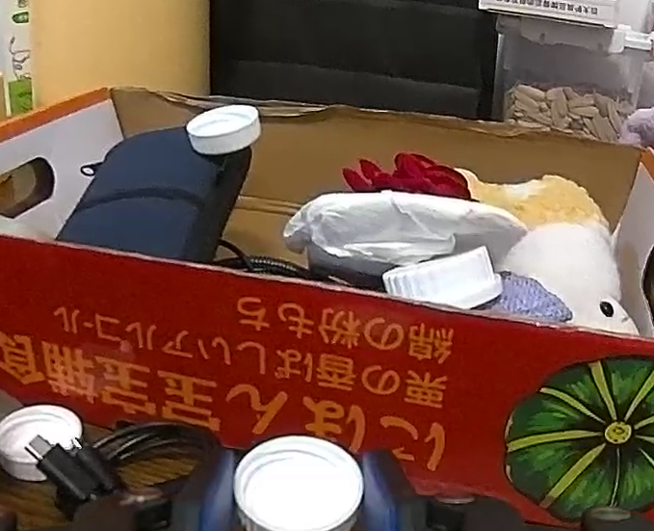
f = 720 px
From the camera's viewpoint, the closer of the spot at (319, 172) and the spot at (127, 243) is the spot at (127, 243).
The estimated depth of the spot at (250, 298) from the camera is 19 centimetres.
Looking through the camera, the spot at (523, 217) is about 30 centimetres away.
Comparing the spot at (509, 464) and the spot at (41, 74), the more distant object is the spot at (41, 74).
